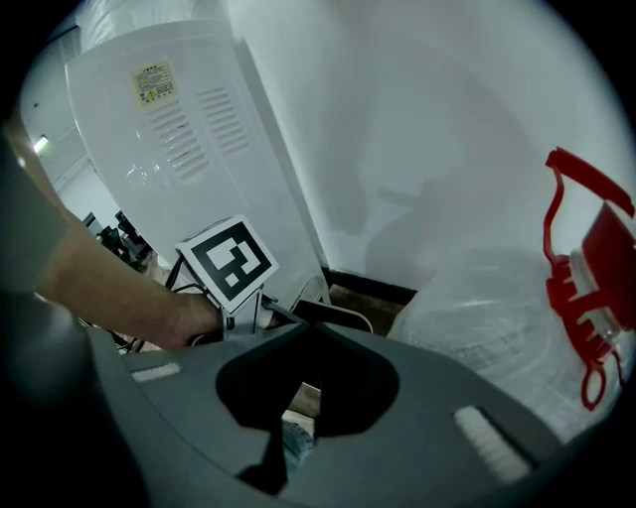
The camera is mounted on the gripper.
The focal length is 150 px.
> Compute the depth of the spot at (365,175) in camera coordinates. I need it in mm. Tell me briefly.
The depth of the spot at (365,175) is 241 mm.
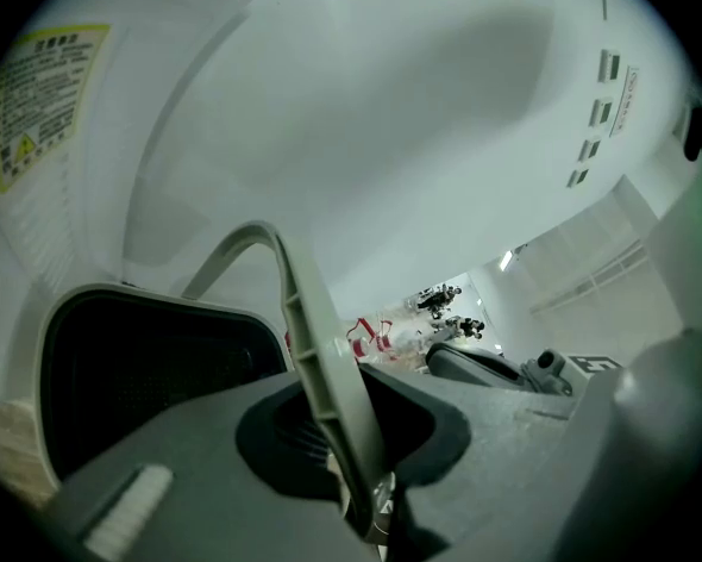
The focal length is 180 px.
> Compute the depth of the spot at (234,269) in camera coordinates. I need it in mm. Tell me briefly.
The depth of the spot at (234,269) is 401 mm.
